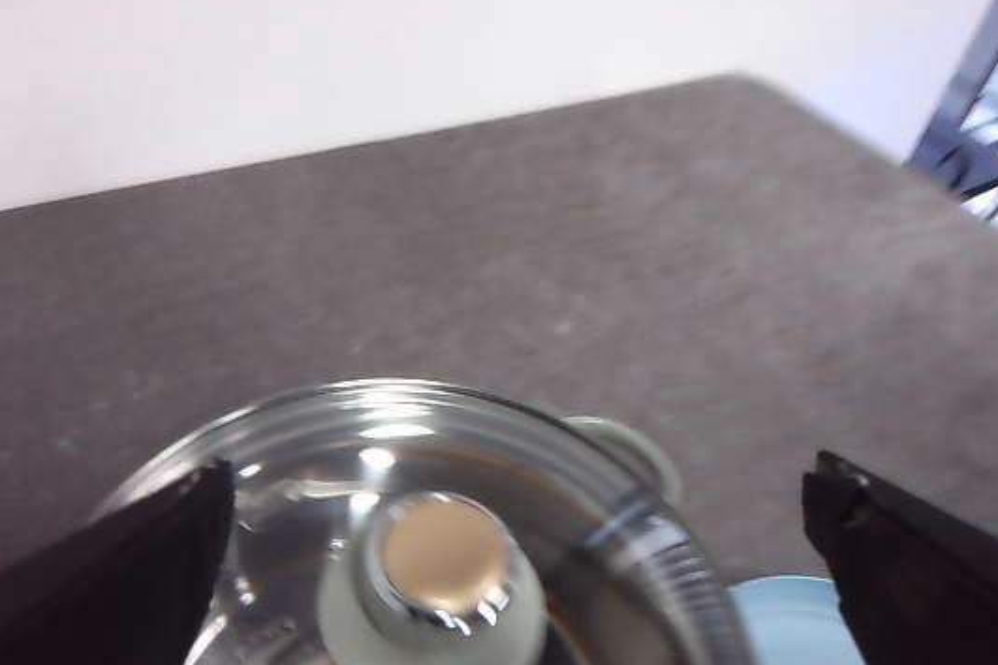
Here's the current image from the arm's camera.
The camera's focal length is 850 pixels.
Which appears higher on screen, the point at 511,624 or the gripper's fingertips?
the gripper's fingertips
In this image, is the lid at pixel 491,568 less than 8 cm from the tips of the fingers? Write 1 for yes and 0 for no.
0
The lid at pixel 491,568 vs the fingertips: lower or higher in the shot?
lower
